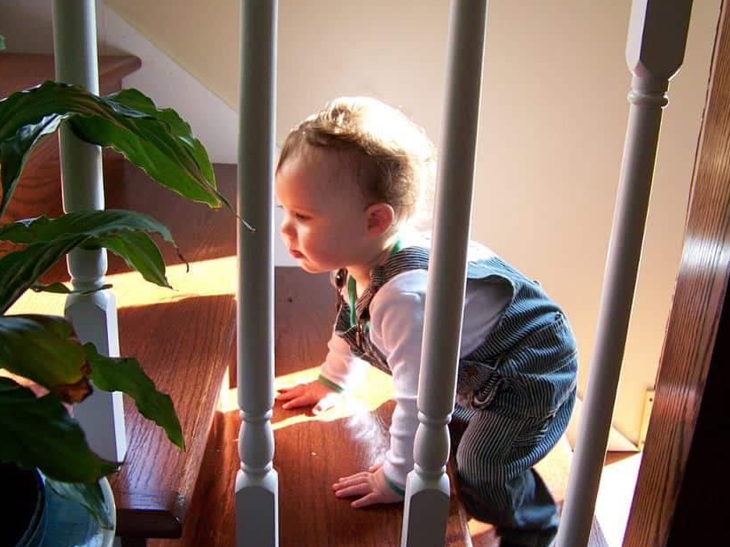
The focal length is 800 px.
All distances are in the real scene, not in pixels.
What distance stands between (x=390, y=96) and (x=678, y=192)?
2.52 feet

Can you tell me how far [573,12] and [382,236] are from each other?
0.99 m

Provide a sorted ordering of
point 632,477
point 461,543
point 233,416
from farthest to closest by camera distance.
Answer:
point 632,477
point 233,416
point 461,543

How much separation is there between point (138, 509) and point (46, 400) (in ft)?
1.15

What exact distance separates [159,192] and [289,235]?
0.58 m

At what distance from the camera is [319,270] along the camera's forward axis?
122 cm

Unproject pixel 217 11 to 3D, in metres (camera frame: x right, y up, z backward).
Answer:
(-0.33, 0.58, -1.79)

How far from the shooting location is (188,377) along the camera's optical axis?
1.01 m

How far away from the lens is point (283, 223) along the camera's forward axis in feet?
3.97

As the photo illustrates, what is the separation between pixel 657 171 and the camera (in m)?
1.99

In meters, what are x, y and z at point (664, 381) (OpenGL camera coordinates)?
(0.29, -0.10, -0.77)

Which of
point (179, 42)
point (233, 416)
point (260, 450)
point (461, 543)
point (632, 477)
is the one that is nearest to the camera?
point (260, 450)

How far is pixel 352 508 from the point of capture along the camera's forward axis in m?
1.06

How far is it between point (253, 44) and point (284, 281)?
1224 millimetres

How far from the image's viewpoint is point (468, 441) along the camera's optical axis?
49.8 inches

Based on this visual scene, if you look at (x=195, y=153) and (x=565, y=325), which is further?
(x=565, y=325)

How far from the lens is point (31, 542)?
0.53m

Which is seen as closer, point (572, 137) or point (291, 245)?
point (291, 245)

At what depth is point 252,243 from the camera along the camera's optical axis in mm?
676

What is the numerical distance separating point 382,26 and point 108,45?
2.01 ft

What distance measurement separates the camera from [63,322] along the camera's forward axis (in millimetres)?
469

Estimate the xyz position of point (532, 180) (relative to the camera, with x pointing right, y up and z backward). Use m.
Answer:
(0.42, 0.23, -2.01)

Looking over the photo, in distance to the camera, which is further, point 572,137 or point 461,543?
point 572,137
